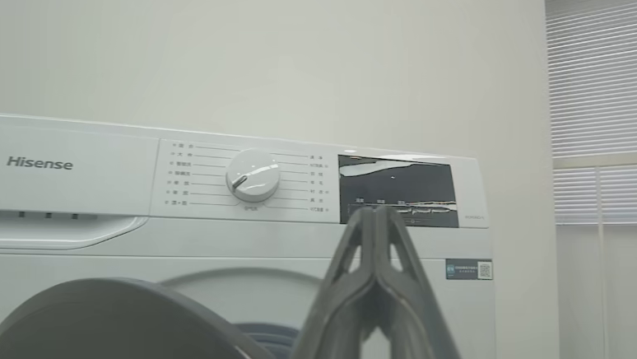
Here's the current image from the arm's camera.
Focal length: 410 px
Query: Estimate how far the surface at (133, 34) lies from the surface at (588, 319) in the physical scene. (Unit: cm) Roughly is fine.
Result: roughly 192 cm
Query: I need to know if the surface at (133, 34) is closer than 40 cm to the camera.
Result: nope
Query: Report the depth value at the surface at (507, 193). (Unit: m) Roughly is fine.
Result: roughly 1.13 m
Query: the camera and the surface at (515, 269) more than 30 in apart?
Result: yep
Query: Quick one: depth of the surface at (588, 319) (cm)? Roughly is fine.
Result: roughly 158 cm
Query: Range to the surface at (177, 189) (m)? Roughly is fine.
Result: roughly 0.45 m
